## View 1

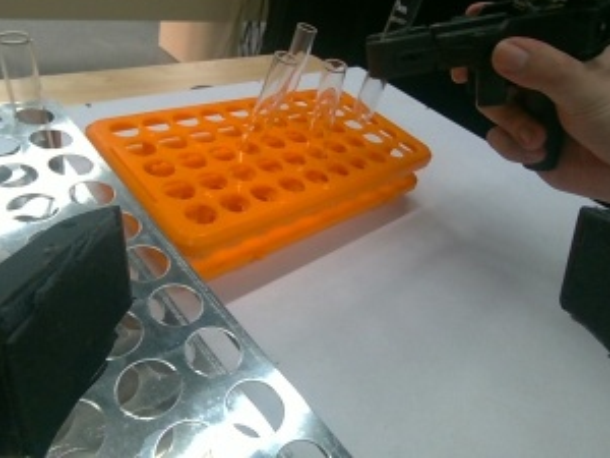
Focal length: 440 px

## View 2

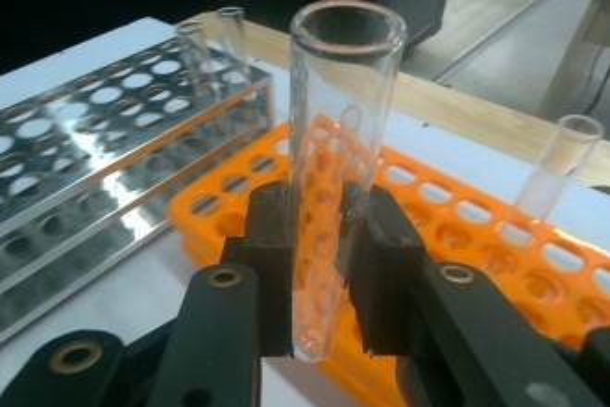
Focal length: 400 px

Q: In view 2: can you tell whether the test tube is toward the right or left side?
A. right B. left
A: A.
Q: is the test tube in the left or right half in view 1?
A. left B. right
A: A.
